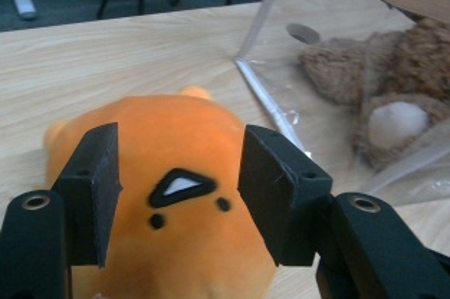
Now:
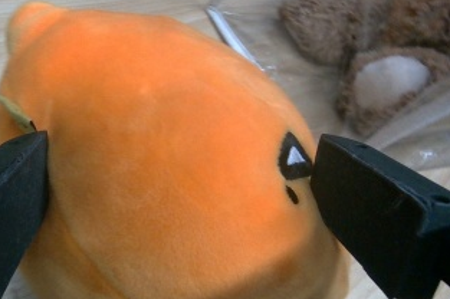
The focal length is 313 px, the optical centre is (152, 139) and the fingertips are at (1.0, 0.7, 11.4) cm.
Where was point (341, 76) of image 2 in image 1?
[355, 117]
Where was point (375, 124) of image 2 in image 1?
[385, 160]
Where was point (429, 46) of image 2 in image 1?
[430, 93]
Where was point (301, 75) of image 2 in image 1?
[320, 115]
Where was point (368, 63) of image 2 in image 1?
[377, 108]
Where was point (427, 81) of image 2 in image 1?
[426, 126]
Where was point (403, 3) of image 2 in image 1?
[407, 55]
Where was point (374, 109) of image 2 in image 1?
[383, 148]
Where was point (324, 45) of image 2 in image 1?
[340, 88]
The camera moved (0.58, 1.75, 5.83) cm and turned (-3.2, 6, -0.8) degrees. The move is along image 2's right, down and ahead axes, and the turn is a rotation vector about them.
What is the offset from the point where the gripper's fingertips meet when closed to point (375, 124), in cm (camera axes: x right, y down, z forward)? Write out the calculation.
In image 1: (385, 160)
Lens distortion: small
With the camera's turn undone = (385, 160) rotated by (3.2, -6, 0.8) degrees = (337, 144)
Disparity in x = 337 − 375 = -38 px
Pixels from centre = 337 − 152 = 185 px
Depth = (focal length × move right − pixels from centre × move ahead) / disparity = (313 × 0.58 − 185 × 5.83) / (-38) = (181.54 − 1078.55) / (-38) = -897.01 / (-38) = 23.6 cm
Right of the camera ≈ 17.0 cm
Down from the camera ≈ -1.2 cm
From the fingertips = (right, down, depth) − fingertips = (17.0, -1.2, 23.6) − (1.0, 0.7, 11.4) = (16.0, -1.9, 12.2) cm
Is that point where the fingertips would close? no
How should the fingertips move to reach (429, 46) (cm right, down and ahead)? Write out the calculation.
In image 1: (430, 93)
Lens distortion: small
With the camera's turn undone = (430, 93) rotated by (3.2, -6, 0.8) degrees = (379, 83)
Disparity in x = 379 − 429 = -50 px
Pixels from centre = 379 − 152 = 227 px
Depth = (focal length × move right − pixels from centre × move ahead) / disparity = (313 × 0.58 − 227 × 5.83) / (-50) = (181.54 − 1323.41) / (-50) = -1141.87 / (-50) = 22.8 cm
Right of the camera ≈ 20.4 cm
Down from the camera ≈ -6.9 cm
From the fingertips = (right, down, depth) − fingertips = (20.4, -6.9, 22.8) − (1.0, 0.7, 11.4) = (19.4, -7.6, 11.4) cm
Is that point where the fingertips would close? no
